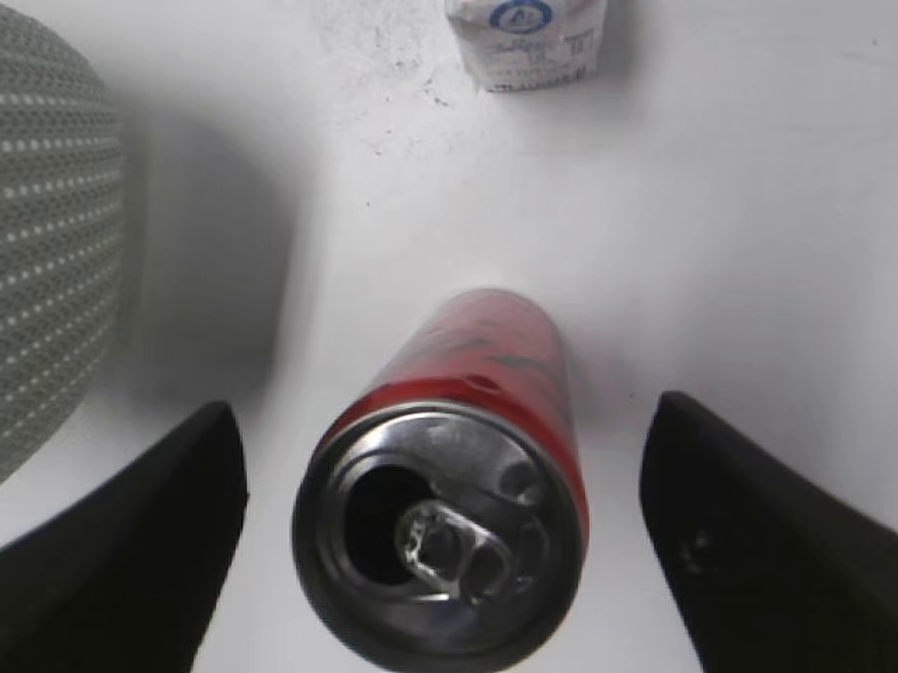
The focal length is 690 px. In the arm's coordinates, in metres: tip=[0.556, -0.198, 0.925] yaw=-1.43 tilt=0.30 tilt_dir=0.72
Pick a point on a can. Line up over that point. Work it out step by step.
Can: at (441, 518)
Going straight down, the gripper lands at: (445, 455)
Gap right in the picture ~ -0.001 m
Gap up in the picture ~ -0.011 m
Picture right, in the arm's axes = (cos(yaw), sin(yaw)) = (cos(-1.43), sin(-1.43)) = (0.140, -0.990)
Picture up, in the arm's axes = (-sin(yaw), cos(yaw)) = (0.990, 0.140)
Move = gap right * picture right + gap up * picture up = -0.001 * (0.140, -0.990) + (-0.011) * (0.990, 0.140) = (-0.011, -0.001) m
New position = tip + move = (0.556, -0.198) + (-0.011, -0.001) = (0.545, -0.199) m
Length of the move = sqrt((-0.011)**2 + (-0.001)**2) = 0.011 m
Lined up to begin with (within 0.02 m)? 0.011 < 0.02, so yes
